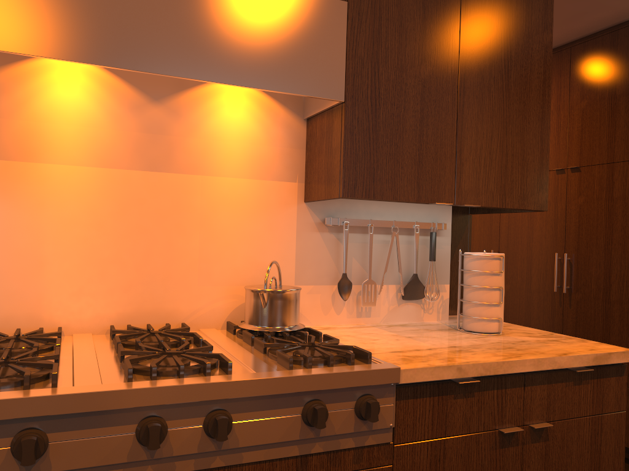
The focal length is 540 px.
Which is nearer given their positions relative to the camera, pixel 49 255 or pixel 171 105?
pixel 49 255

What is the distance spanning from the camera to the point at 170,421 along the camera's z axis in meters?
1.17

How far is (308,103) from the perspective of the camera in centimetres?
196

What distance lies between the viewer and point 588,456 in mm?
1699

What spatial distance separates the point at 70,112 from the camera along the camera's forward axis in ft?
5.52

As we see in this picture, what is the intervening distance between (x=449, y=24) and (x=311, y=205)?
2.61ft

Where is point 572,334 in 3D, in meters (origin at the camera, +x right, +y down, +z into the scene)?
(1.64, 0.63, 3.46)

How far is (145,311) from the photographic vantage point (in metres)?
1.78

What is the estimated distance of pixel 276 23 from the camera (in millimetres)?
1627

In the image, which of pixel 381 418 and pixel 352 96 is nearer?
pixel 381 418

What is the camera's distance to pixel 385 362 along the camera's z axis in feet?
4.69

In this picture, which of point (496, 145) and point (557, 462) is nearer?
point (557, 462)

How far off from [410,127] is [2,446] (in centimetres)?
143

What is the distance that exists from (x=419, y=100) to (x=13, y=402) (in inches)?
57.3

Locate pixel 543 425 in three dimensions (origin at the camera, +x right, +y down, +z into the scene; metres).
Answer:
(0.67, 0.56, 1.60)

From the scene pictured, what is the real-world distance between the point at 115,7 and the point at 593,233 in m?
3.00

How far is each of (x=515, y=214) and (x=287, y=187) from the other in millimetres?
2505

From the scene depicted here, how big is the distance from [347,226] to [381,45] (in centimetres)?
64

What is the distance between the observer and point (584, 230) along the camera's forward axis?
11.2ft

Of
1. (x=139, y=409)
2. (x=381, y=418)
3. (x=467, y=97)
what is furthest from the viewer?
(x=467, y=97)

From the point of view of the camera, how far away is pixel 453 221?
8.00ft

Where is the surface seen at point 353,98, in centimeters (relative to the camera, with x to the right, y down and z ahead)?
(12, -44, 174)

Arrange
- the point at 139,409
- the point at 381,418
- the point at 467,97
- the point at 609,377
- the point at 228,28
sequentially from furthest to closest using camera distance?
1. the point at 467,97
2. the point at 609,377
3. the point at 228,28
4. the point at 381,418
5. the point at 139,409
